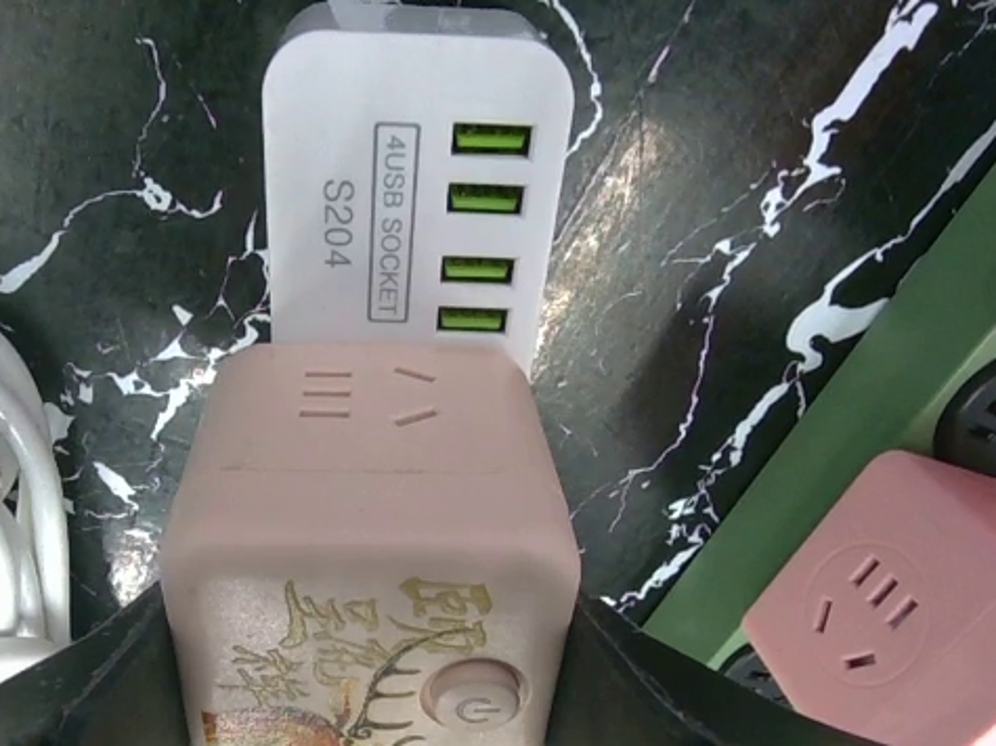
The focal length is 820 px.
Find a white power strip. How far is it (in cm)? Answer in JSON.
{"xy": [416, 122], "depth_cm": 12.9}
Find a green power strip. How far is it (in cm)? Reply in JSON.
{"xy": [938, 332], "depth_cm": 18.3}
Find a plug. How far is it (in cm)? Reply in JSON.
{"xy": [374, 564], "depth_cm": 10.5}
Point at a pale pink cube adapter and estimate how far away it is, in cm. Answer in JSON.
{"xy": [896, 631], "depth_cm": 16.9}
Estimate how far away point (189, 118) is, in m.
0.15
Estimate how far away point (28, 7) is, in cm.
13.9
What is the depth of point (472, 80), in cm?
12.5
